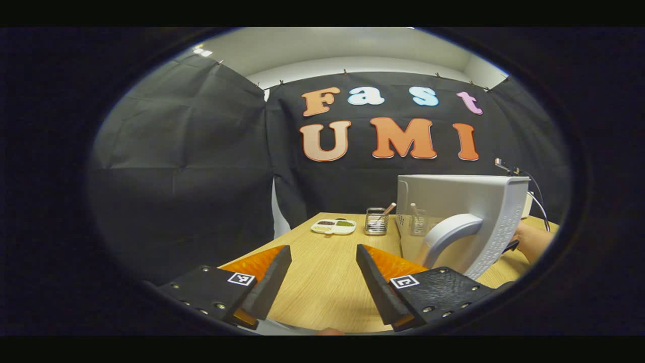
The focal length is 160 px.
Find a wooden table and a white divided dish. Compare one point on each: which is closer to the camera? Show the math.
Wooden table: pixel (322, 288), depth ≈ 26.4 cm
White divided dish: pixel (333, 226), depth ≈ 65.5 cm
Comparison: 26.4 < 65.5
Answer: wooden table
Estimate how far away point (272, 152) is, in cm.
114.9
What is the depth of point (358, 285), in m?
0.266
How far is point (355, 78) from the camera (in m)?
0.937
